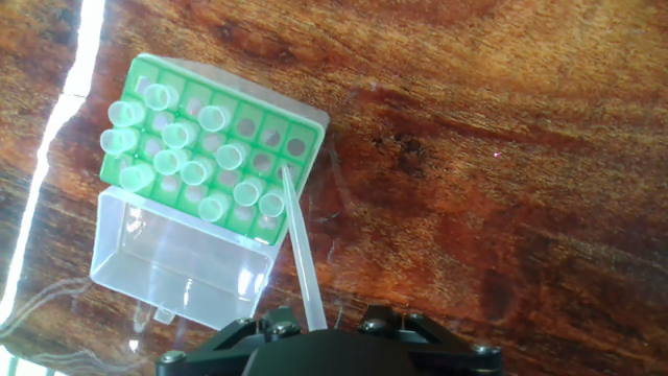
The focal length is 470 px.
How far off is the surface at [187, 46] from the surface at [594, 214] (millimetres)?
387
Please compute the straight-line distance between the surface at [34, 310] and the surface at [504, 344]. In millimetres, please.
484
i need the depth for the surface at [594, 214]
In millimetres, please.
422
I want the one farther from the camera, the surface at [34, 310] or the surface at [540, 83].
surface at [34, 310]
